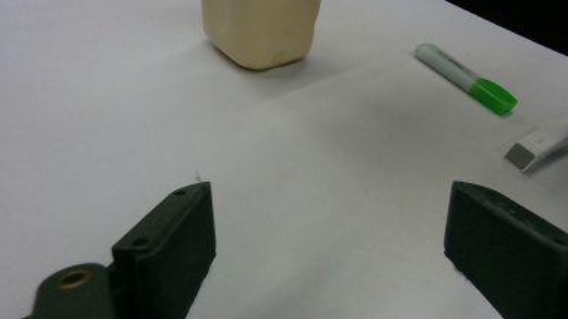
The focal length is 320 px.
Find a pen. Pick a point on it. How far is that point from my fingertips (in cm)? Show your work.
Where the fingertips would meet: pixel (332, 198), depth ≈ 11.4 cm
Pen: pixel (480, 87), depth ≈ 31.7 cm
Ahead = object depth − fingertip depth = 31.7 − 11.4 = 20.3 cm
Right of the fingertips ≈ 16.4 cm
Down from the fingertips ≈ -9.7 cm
Straight-line distance = √(ahead² + right² + down²) = √(20.3² + 16.4² + (-9.7)²) = 27.8 cm
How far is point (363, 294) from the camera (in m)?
0.162
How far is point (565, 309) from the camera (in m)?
0.067
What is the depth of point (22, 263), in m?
0.143
